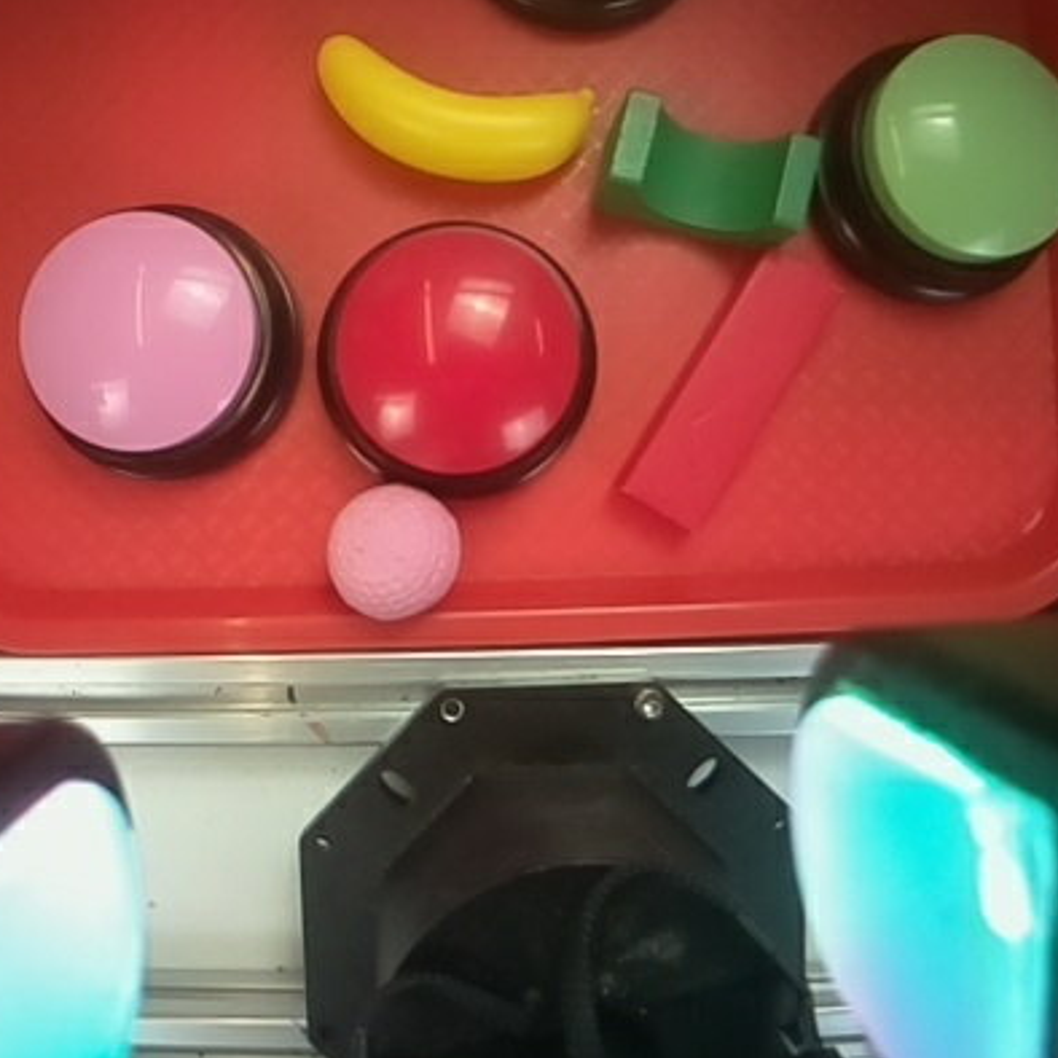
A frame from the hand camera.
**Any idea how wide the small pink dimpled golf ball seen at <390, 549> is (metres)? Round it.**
Around 0.04 metres

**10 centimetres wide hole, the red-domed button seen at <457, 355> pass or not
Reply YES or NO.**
YES

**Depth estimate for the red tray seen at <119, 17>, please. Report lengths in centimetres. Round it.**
Around 29 centimetres

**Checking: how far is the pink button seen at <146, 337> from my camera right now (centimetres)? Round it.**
Around 25 centimetres

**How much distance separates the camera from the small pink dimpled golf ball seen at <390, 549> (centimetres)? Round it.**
Around 25 centimetres

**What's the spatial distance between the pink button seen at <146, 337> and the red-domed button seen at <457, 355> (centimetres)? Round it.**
Around 9 centimetres

